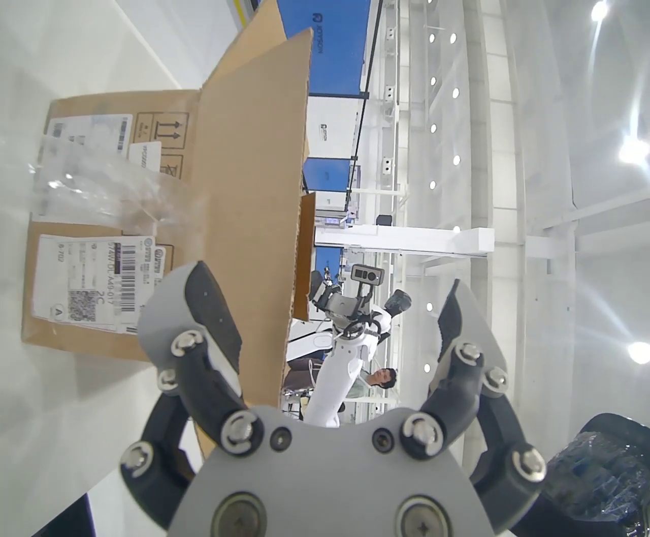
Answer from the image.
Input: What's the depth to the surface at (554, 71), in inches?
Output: Roughly 149.4 inches
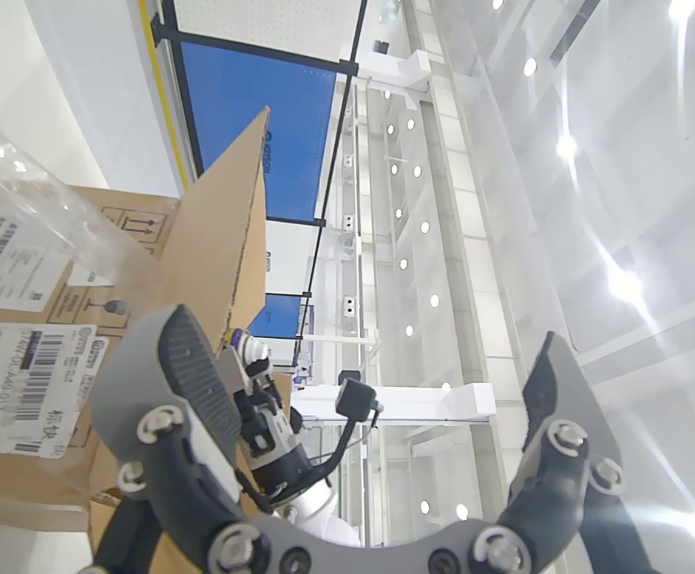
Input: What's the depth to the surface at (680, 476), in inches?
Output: Roughly 121.3 inches
